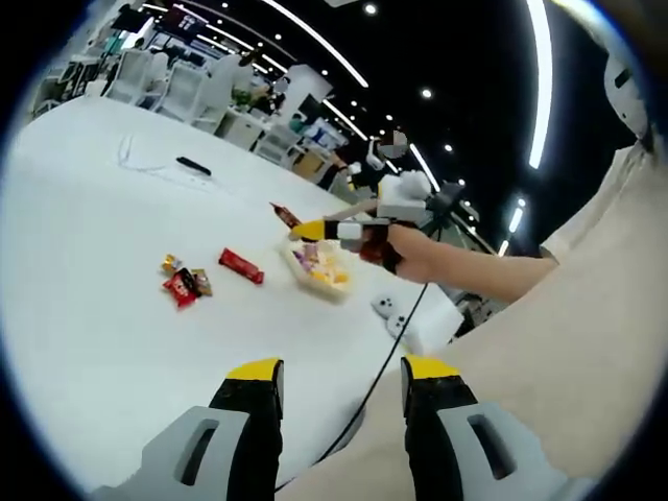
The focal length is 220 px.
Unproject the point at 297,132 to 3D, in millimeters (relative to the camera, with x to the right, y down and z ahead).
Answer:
(-712, -2176, 3443)

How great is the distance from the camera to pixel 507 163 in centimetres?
283.7

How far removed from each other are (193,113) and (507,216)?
5.639 metres

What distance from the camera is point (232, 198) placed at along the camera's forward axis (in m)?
0.516

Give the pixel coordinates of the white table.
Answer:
[94,313]

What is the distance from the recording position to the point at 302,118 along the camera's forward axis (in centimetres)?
339.2

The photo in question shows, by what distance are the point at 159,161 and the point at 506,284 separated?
766mm

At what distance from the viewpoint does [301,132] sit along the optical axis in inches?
137.26

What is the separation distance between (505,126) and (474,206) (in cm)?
287.1

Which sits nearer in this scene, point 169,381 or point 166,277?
point 169,381

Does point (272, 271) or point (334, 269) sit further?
point (334, 269)

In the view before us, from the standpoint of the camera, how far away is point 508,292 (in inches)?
9.95

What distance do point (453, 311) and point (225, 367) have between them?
145.3cm

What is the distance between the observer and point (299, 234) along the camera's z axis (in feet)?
1.004

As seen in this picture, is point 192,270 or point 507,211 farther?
point 507,211

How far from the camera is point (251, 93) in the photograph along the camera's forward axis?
2.340 m

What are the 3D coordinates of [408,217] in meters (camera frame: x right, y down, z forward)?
(0.097, -0.052, 0.292)

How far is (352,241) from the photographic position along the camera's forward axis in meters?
0.299
